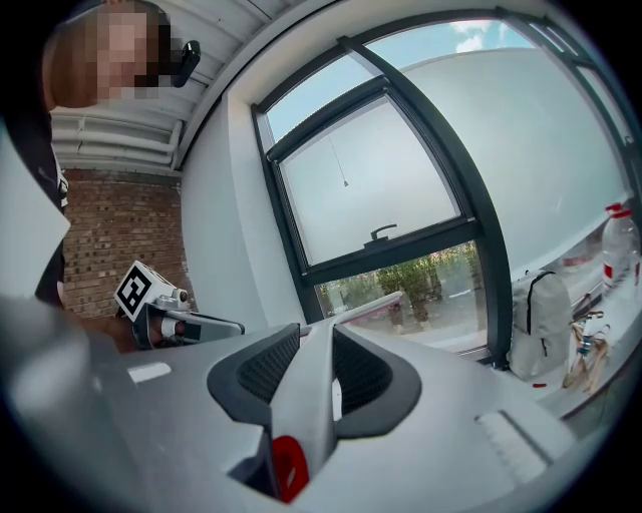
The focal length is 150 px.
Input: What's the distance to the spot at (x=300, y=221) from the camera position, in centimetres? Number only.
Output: 91.1
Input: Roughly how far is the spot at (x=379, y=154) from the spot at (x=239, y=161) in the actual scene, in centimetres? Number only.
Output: 77.6
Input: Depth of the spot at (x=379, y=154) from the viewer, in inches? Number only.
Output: 26.0
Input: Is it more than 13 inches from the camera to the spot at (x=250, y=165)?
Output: Yes
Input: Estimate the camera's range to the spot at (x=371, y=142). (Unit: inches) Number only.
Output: 26.5
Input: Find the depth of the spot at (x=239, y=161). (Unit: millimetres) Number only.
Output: 746
